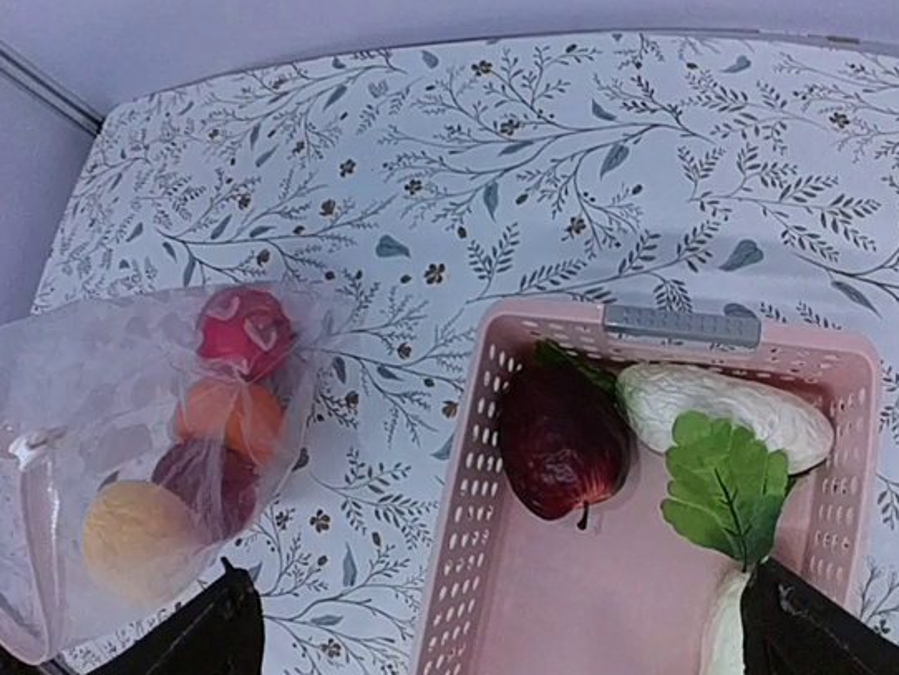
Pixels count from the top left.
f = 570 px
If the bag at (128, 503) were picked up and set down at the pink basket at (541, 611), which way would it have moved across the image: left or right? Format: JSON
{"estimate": "right"}
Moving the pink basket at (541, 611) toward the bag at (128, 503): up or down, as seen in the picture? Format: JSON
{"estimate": "up"}
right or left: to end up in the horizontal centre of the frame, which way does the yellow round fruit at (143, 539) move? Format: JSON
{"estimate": "right"}
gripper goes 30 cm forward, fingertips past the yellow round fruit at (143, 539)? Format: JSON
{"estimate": true}
